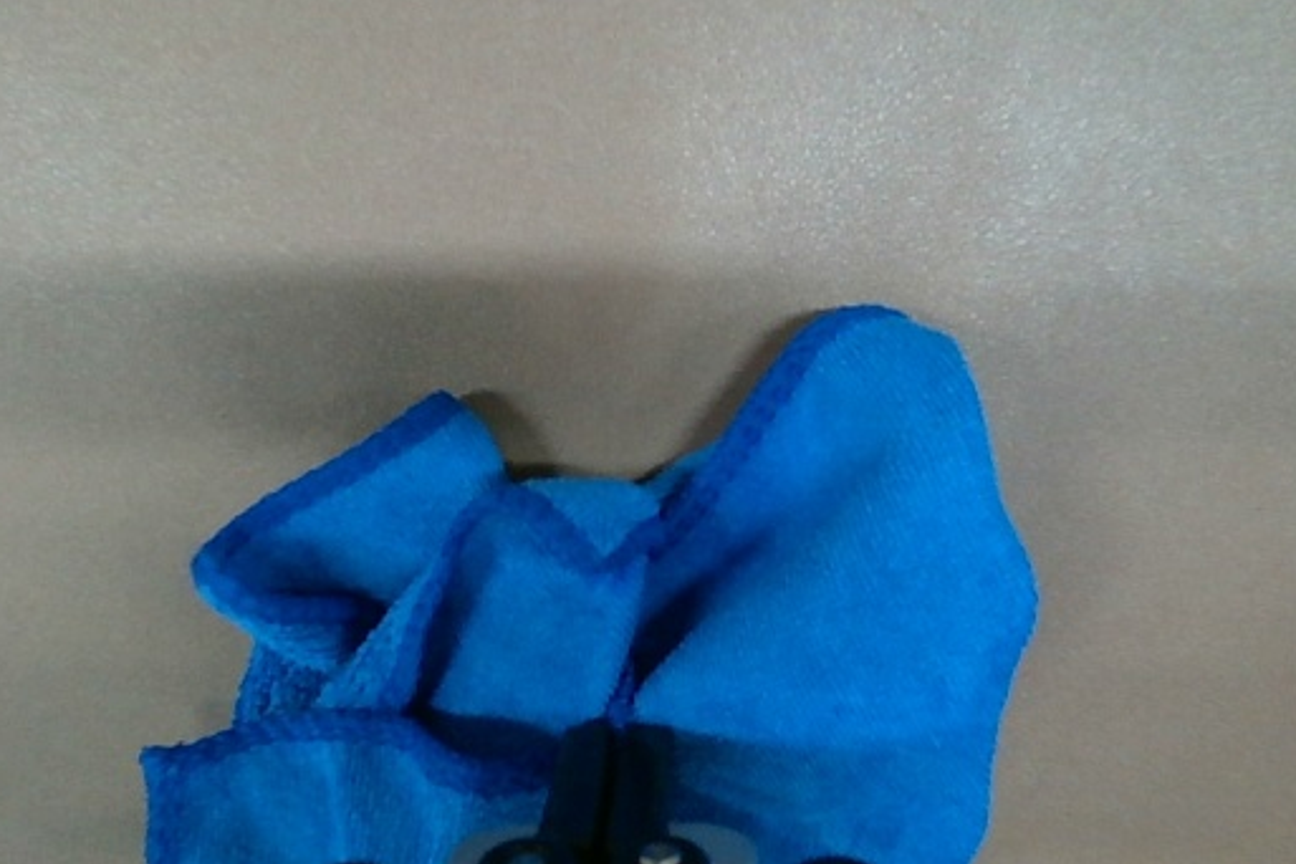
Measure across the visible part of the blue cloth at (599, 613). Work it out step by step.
Actual span ~ 12.5 cm
Edge pixels: (243, 627), (1034, 597)
Span in pixels = sqrt((1034 - 243)**2 + (627 - 597)**2) = 792 px
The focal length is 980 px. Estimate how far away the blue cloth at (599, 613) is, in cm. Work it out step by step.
Depth = focal length * actual span / span in pixels = 980 * 12.5 / 792 = 15.5 cm
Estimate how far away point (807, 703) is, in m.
0.147
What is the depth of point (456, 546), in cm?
15.3
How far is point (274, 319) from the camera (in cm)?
16.6
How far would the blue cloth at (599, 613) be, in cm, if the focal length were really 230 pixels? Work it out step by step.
Depth = focal length * actual span / span in pixels = 230 * 12.5 / 792 = 3.6 cm
